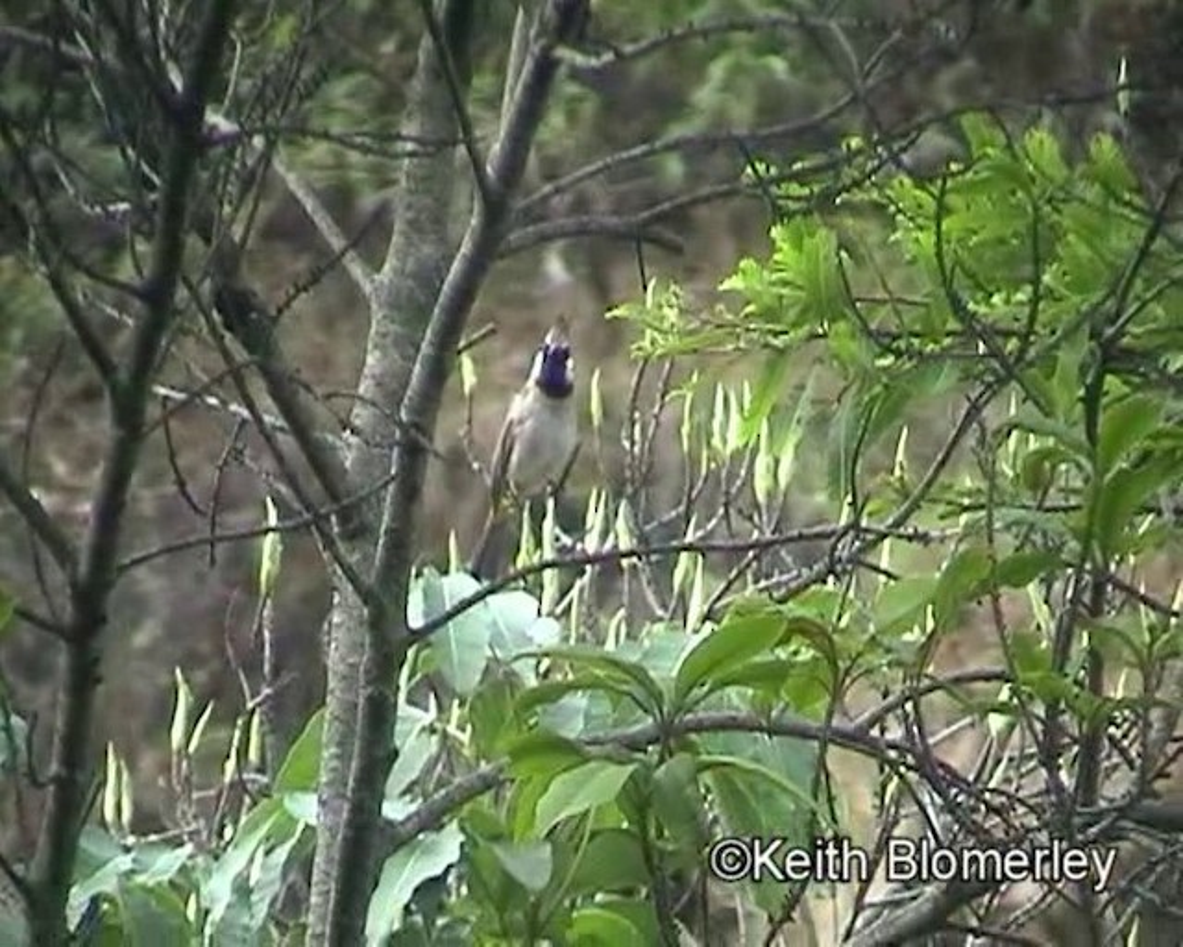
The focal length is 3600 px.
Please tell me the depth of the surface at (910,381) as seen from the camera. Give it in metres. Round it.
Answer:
approx. 1.59 metres
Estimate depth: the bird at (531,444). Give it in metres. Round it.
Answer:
approx. 2.46 metres
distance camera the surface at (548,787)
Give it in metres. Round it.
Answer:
approx. 1.54 metres
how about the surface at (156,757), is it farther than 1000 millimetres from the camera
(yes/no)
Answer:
yes
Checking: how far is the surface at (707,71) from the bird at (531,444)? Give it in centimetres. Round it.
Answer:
approx. 90 centimetres
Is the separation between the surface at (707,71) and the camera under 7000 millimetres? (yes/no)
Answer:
yes
